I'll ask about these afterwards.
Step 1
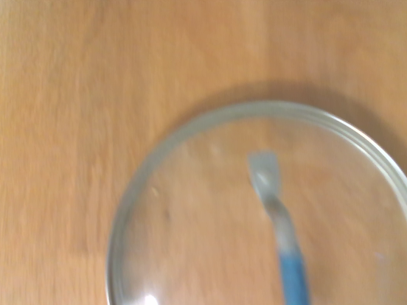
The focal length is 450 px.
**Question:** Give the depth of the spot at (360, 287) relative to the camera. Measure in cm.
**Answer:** 22.2 cm

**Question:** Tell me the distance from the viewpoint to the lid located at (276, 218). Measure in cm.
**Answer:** 22.5 cm

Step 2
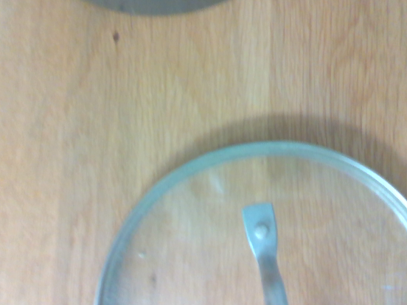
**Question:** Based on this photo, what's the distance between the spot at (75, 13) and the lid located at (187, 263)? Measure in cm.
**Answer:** 13.4 cm

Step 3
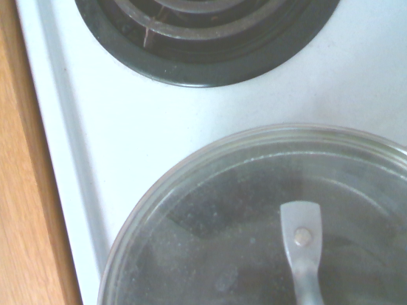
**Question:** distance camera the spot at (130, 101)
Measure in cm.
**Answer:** 29.4 cm

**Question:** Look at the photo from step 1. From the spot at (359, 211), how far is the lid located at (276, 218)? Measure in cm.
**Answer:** 4.2 cm

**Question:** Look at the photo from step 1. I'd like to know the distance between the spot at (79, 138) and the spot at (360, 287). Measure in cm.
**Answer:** 15.8 cm

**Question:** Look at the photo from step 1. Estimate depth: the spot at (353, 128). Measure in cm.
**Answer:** 23.0 cm

